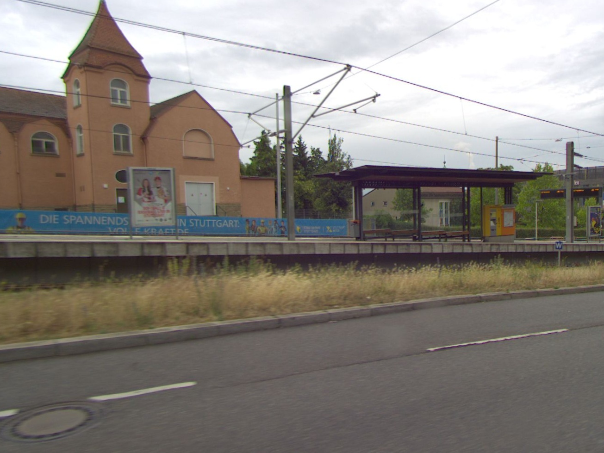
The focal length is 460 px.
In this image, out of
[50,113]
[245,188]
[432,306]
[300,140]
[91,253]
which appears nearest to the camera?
[432,306]

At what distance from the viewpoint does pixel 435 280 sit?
1081cm

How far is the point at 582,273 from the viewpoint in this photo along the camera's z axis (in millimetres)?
13650

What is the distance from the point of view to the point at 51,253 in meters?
12.3

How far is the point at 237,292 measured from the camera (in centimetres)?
812

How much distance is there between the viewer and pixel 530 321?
7.28 metres

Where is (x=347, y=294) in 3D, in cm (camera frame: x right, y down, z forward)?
(94, 132, 917)

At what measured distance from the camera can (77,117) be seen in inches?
1551

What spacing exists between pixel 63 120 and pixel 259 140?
28496 mm

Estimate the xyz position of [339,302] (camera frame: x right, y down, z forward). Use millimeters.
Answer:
(734, 1394, 8631)

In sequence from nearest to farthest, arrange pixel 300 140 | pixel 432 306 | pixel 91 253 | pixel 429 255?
pixel 432 306, pixel 91 253, pixel 429 255, pixel 300 140

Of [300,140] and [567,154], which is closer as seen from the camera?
[567,154]

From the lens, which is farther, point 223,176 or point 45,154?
point 223,176

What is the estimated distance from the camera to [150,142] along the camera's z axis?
40871 millimetres

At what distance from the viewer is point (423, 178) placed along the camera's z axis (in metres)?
20.9

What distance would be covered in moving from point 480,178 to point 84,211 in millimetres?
31964

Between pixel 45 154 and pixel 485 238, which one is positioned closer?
pixel 485 238

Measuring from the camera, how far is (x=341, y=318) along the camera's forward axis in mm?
7962

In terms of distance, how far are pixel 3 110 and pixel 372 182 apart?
33.7 meters

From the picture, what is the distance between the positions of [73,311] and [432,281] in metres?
7.45

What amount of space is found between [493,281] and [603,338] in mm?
5600

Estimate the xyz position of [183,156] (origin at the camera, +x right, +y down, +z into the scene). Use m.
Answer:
(-10.56, -6.08, 42.90)

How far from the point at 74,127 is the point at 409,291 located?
38.2 meters
